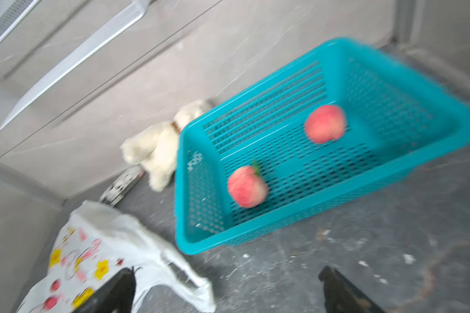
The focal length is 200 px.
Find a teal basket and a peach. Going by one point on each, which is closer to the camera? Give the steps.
Teal basket: at (409, 123), depth ≈ 26.1 cm
Peach: at (326, 123), depth ≈ 32.7 cm
Compare the depths: 26.1 < 32.7
Answer: teal basket
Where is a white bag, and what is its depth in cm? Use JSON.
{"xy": [103, 241], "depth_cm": 42.3}
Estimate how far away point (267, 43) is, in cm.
44.6
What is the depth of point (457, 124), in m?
0.20
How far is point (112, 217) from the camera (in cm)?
47.9
